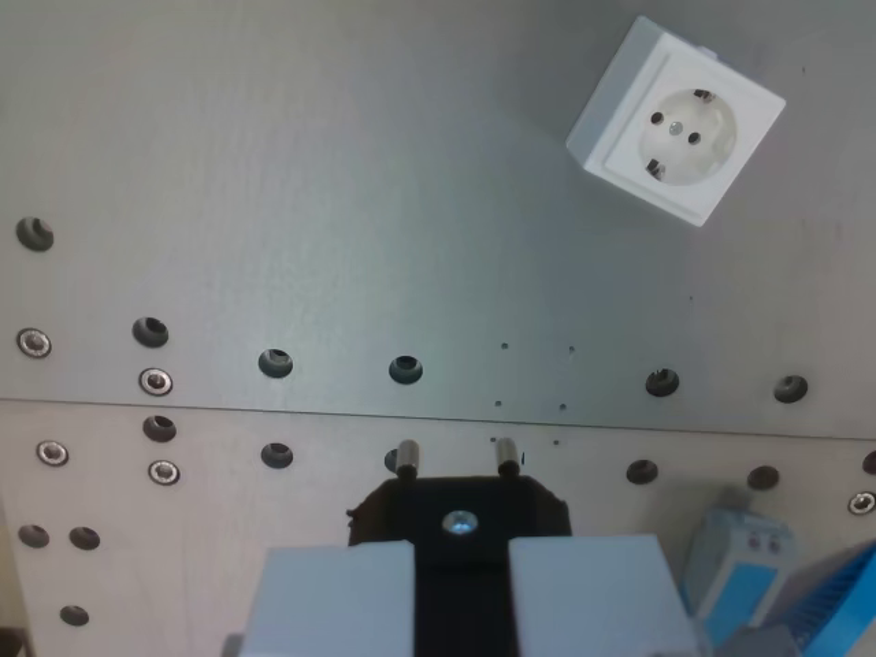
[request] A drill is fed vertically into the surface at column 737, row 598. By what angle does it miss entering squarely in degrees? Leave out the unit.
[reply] 3
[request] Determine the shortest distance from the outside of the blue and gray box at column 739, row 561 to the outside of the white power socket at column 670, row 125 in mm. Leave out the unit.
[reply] 192
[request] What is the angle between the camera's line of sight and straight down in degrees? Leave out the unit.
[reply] 27
